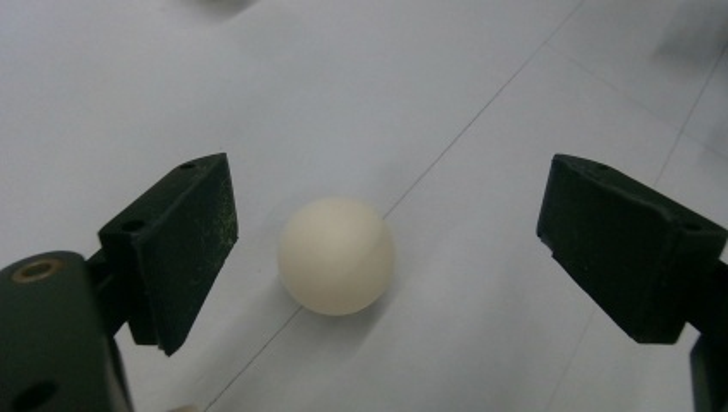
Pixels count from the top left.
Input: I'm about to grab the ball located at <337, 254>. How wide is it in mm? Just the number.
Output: 37
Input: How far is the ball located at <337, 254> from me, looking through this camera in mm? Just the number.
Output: 111
